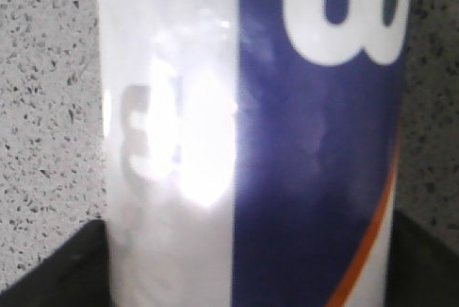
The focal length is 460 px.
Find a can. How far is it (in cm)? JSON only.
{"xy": [253, 22], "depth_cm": 7.5}
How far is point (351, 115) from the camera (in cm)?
8.0
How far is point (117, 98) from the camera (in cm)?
8.6
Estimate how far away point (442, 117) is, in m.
0.145
